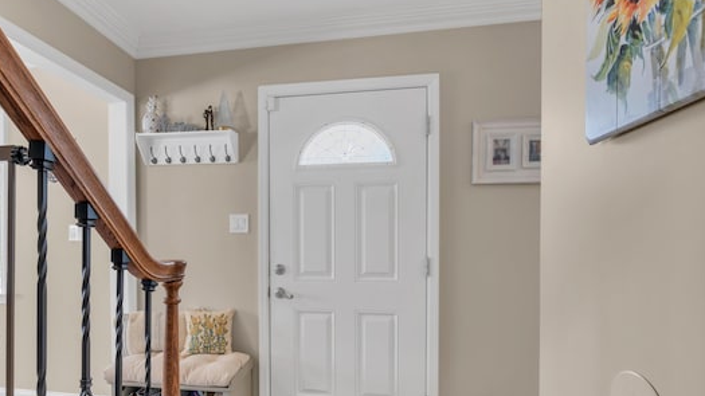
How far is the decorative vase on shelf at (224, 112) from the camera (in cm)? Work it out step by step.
Edges: (224, 91), (224, 129)
True span ≈ 23.5 cm
Span in pixels = 129 - 91 = 38 px
Focal length ≈ 400 px
Distance = focal length · true span / span in pixels = 400 · 23.5 / 38 = 247.4 cm
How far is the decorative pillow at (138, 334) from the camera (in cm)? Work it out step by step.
Edges: (143, 310), (143, 353)
True span ≈ 26.9 cm
Span in pixels = 353 - 310 = 43 px
Distance = focal length · true span / span in pixels = 400 · 26.9 / 43 = 250.2 cm
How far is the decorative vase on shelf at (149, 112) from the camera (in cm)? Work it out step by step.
Edges: (153, 95), (148, 132)
True span ≈ 23.8 cm
Span in pixels = √((153 - 148)² + (132 - 95)²) = 37 px
Distance = focal length · true span / span in pixels = 400 · 23.8 / 37 = 257.3 cm
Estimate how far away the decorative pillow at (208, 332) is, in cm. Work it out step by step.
Edges: (186, 332), (232, 332)
True span ≈ 28.2 cm
Span in pixels = 232 - 186 = 46 px
Distance = focal length · true span / span in pixels = 400 · 28.2 / 46 = 245.2 cm
